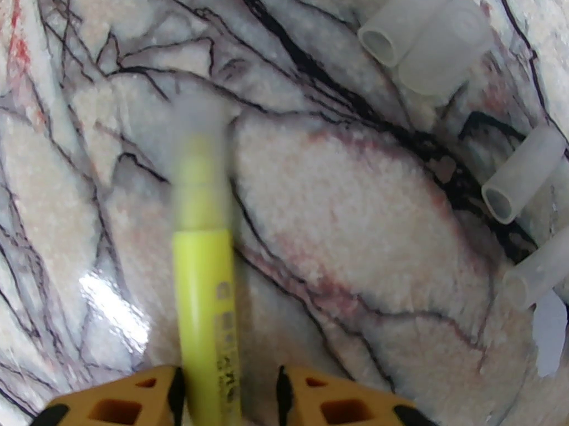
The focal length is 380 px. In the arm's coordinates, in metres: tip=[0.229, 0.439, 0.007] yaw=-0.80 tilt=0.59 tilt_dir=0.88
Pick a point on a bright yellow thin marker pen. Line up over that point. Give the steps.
Bright yellow thin marker pen: pixel (203, 252)
Spot straight below the gripper: (241, 353)
Gap right in the image ≈ -0.010 m
Gap up in the image ≈ 0.028 m
Image right, in the arm's axes = (cos(yaw), sin(yaw)) = (cos(-0.80), sin(-0.80)) = (0.697, -0.717)
Image up, in the arm's axes = (-sin(yaw), cos(yaw)) = (0.717, 0.697)
Move = gap right × image right + gap up × image up = -0.010 × (0.697, -0.717) + 0.028 × (0.717, 0.697) = (0.013, 0.027) m
Target = tip + move = (0.229, 0.439) + (0.013, 0.027) = (0.242, 0.466) m
Distance to move = √(0.013² + 0.027²) = 0.030 m
Lined up already (within 0.02 m)? 0.030 ≥ 0.02, so no
